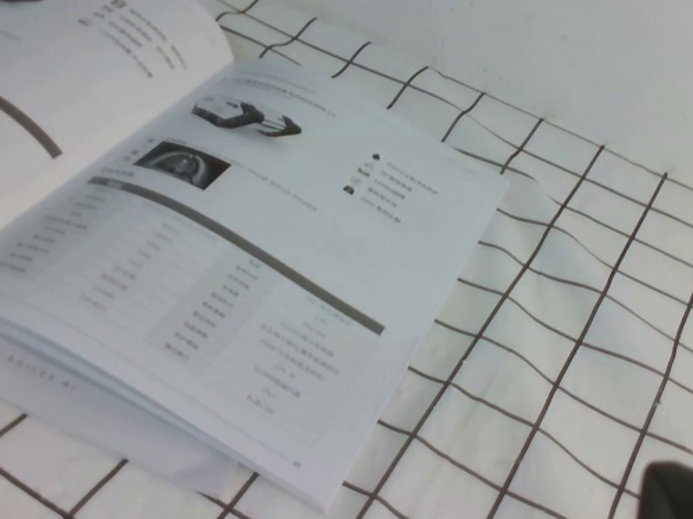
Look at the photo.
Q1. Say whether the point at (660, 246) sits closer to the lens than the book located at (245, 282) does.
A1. no

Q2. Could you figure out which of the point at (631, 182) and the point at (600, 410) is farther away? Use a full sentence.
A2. Of the point at (631, 182) and the point at (600, 410), the one with the larger depth is the point at (631, 182).

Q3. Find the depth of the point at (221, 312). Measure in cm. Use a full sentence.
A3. The picture puts the point at (221, 312) at a depth of 40 cm.

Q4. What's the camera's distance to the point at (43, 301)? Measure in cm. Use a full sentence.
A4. Along the camera's viewing axis, the point at (43, 301) is 38 cm out.

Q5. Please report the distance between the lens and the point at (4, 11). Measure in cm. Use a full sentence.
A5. From where the picture was taken, the point at (4, 11) is about 49 cm away.

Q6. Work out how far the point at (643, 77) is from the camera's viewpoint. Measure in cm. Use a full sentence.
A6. The depth of the point at (643, 77) is 55 cm.

